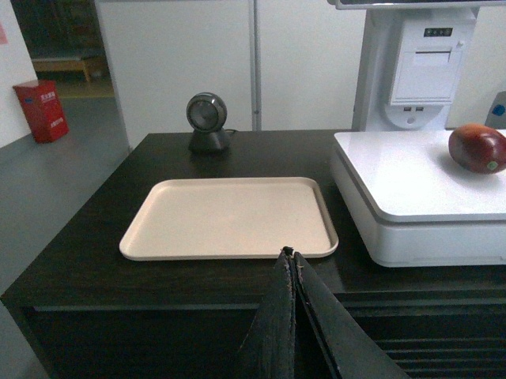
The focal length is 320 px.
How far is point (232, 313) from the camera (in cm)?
38.3
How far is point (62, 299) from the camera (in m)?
0.38
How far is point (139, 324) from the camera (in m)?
0.40
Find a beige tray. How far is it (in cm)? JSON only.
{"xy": [247, 217], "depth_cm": 51.1}
